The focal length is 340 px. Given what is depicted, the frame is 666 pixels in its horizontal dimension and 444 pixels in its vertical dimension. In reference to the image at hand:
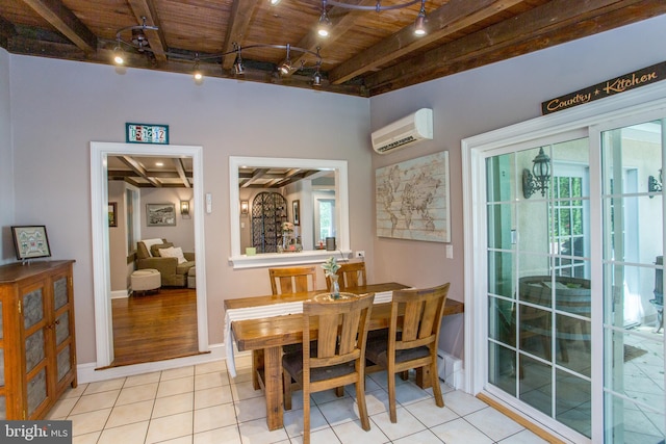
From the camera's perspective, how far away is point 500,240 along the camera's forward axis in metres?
2.63

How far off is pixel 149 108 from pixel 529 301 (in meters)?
3.62

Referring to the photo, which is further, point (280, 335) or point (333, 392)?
point (333, 392)

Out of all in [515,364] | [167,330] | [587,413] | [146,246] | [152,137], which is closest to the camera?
[587,413]

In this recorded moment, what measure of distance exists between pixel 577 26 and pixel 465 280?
1.82 m

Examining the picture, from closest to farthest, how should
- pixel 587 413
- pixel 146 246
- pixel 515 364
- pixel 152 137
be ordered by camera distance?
pixel 587 413
pixel 515 364
pixel 152 137
pixel 146 246

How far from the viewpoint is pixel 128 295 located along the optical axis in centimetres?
626

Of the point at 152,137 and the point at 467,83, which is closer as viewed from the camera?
the point at 467,83

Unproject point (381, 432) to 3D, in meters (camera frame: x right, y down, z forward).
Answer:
(0.32, 1.41, 2.28)

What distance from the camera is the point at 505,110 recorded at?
2420 mm

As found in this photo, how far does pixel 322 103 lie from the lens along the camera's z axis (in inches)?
151

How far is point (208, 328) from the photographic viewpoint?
3439 millimetres

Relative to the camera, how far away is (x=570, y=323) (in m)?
2.14

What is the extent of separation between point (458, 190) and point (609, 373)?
60.1 inches

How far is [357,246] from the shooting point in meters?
4.04

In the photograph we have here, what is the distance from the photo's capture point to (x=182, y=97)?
131 inches

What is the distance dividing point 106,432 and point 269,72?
3353 mm

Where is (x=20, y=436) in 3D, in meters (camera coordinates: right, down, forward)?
(-1.88, 1.29, 2.04)

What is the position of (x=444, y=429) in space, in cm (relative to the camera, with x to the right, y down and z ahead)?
(75, 140, 229)

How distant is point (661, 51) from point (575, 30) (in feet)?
1.60

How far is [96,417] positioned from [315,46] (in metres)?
3.33

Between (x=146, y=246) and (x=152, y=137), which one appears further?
(x=146, y=246)

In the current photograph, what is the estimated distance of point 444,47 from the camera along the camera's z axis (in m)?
2.82
